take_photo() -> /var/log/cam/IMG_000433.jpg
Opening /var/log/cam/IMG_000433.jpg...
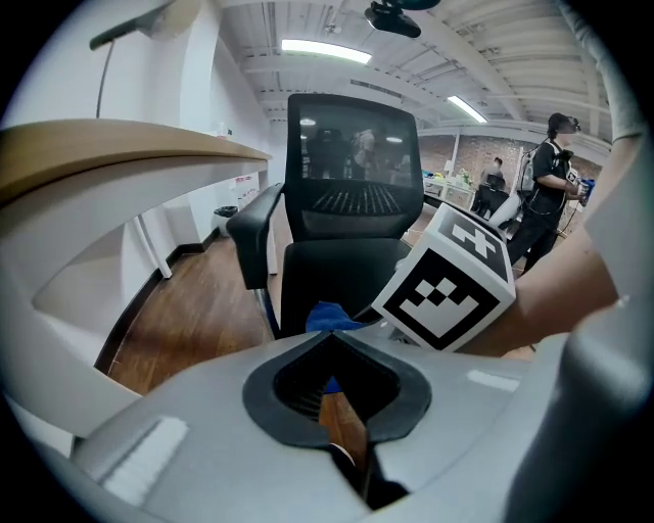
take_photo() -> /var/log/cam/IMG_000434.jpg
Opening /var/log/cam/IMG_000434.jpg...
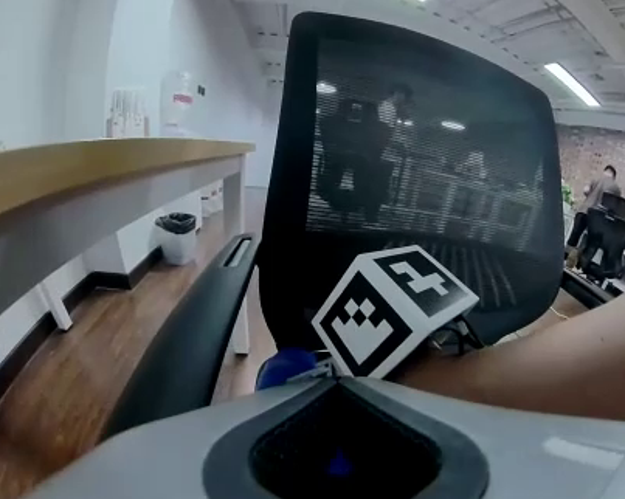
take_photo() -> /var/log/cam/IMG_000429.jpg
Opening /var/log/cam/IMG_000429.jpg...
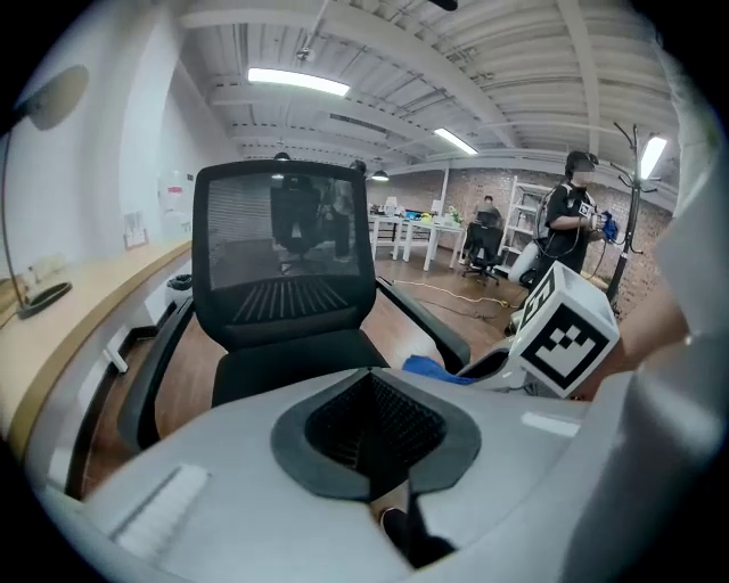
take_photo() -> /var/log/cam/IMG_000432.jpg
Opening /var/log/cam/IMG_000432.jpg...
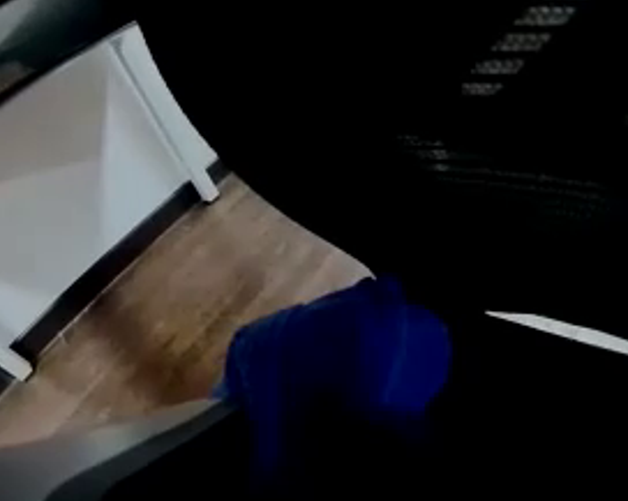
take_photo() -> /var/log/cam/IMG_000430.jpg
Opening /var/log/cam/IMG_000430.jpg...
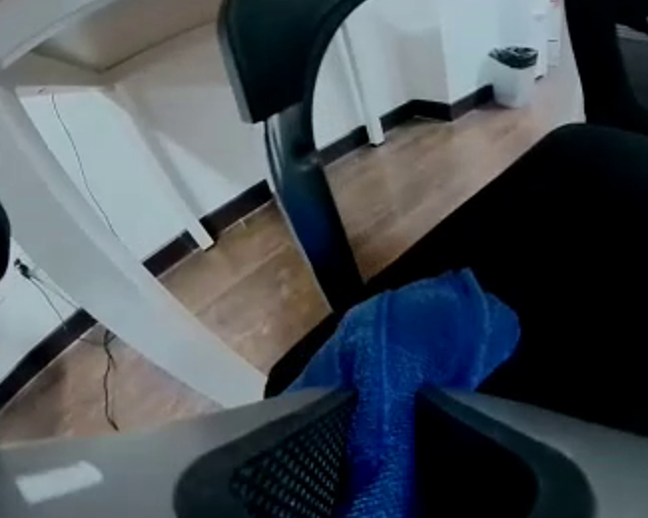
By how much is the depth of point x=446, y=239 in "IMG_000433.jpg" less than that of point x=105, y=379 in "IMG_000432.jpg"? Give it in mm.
774
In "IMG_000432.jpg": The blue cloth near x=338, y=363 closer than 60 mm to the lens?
No
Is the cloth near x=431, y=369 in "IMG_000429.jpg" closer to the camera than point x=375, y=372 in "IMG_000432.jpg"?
No
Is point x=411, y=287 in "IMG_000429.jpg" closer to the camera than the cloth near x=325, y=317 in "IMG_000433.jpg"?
No
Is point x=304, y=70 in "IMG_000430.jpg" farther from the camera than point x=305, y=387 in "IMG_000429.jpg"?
Yes
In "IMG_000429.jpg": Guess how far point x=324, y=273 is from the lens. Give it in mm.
471
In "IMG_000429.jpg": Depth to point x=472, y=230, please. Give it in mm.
2373
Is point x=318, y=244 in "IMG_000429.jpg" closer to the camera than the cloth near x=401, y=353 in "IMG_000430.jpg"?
No
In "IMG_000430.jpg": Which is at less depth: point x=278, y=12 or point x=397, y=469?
point x=397, y=469
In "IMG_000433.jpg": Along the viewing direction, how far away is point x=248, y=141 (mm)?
2771
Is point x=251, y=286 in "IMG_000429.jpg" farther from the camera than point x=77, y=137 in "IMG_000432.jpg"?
No
